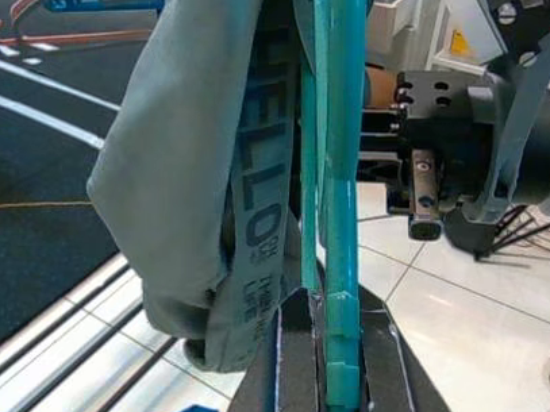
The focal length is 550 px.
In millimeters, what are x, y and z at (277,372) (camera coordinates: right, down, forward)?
(0, 23, 76)

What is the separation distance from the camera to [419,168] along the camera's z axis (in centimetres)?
24.2

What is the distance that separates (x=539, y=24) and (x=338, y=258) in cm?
14.7

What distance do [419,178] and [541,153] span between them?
5.7 centimetres

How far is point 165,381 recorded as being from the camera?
1.062m

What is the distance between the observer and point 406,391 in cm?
7.1

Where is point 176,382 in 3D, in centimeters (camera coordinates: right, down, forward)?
(-19.2, 34.6, 106.0)

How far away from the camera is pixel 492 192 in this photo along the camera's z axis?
0.245 m

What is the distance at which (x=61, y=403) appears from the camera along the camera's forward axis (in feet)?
3.350

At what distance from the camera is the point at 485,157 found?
0.242 metres

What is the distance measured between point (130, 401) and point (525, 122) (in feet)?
3.206

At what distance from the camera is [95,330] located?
3.736ft

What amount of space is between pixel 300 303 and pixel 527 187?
0.203 meters

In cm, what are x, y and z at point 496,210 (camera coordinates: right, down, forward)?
(10.3, 0.2, 25.4)

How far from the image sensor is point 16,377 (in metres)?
1.055

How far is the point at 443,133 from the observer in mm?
241

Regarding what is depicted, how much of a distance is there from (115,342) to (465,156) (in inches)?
40.02
